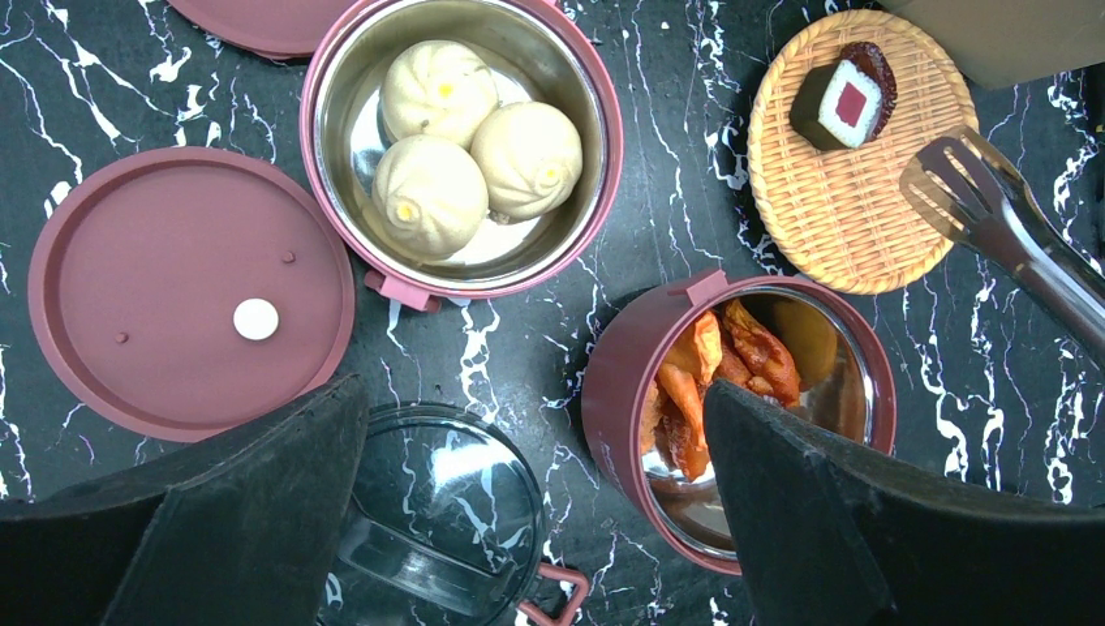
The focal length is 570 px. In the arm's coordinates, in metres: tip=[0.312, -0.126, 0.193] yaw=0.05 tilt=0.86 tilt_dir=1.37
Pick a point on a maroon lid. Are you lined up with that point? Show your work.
Maroon lid: pixel (278, 29)
Spot straight below the gripper: (452, 334)
Offset right in the image ≈ -0.088 m
Offset up in the image ≈ 0.157 m
Image right, in the arm's axes = (cos(yaw), sin(yaw)) = (cos(0.05), sin(0.05)) = (0.999, 0.050)
Image up, in the arm's axes = (-sin(yaw), cos(yaw)) = (-0.050, 0.999)
Move = offset right × image right + offset up × image up = -0.088 × (0.999, 0.050) + 0.157 × (-0.050, 0.999) = (-0.096, 0.152) m
Target = tip + move = (0.312, -0.126) + (-0.096, 0.152) = (0.216, 0.026) m
Length of the move = √((-0.096)² + 0.152²) = 0.180 m
Lined up (within 0.02 m)? 0.180 ≥ 0.02, so no
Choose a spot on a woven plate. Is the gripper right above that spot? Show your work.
Woven plate: pixel (854, 238)
Spot straight below the gripper: (452, 334)
Offset right in the image ≈ 0.260 m
Offset up in the image ≈ 0.059 m
Image right, in the arm's axes = (cos(yaw), sin(yaw)) = (cos(0.05), sin(0.05)) = (0.999, 0.050)
Image up, in the arm's axes = (-sin(yaw), cos(yaw)) = (-0.050, 0.999)
Move = offset right × image right + offset up × image up = 0.260 × (0.999, 0.050) + 0.059 × (-0.050, 0.999) = (0.257, 0.072) m
Target = tip + move = (0.312, -0.126) + (0.257, 0.072) = (0.569, -0.054) m
Length of the move = √(0.257² + 0.072²) = 0.267 m
Lined up (within 0.02 m)? 0.267 ≥ 0.02, so no
